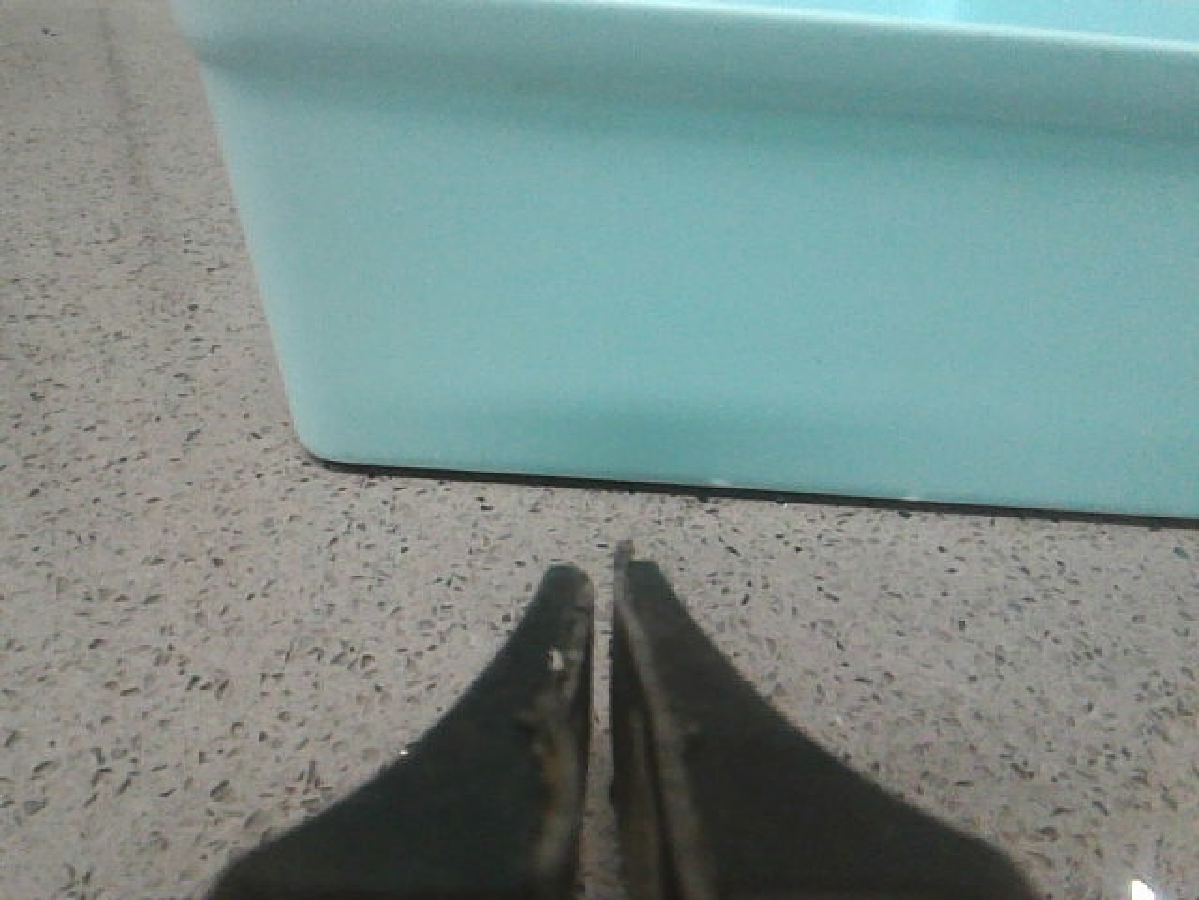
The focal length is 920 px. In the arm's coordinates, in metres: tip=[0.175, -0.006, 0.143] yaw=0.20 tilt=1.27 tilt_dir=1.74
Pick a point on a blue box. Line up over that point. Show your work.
Blue box: pixel (750, 246)
Going straight down, the gripper lands at: (561, 838)
Gap right in the image ≈ 0.024 m
Gap up in the image ≈ 0.075 m
Image right, in the arm's axes = (cos(yaw), sin(yaw)) = (cos(0.20), sin(0.20)) = (0.980, 0.199)
Image up, in the arm's axes = (-sin(yaw), cos(yaw)) = (-0.199, 0.980)
Move = gap right * image right + gap up * image up = 0.024 * (0.980, 0.199) + 0.075 * (-0.199, 0.980) = (0.009, 0.078) m
New position = tip + move = (0.175, -0.006) + (0.009, 0.078) = (0.184, 0.072) m
Distance to move = sqrt(0.009^2 + 0.078^2) = 0.079 m
Lined up before moving (within 0.02 m)? 0.079 >= 0.02, so no
